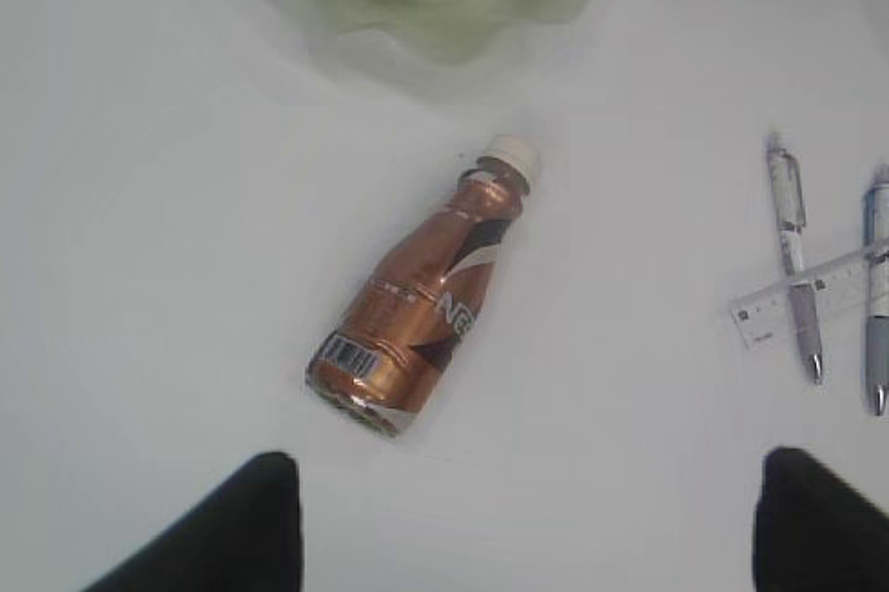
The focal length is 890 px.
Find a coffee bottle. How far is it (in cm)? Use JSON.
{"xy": [425, 311], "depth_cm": 42.0}
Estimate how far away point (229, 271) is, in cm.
47.0
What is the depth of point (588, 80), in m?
0.53
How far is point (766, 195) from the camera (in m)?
0.52
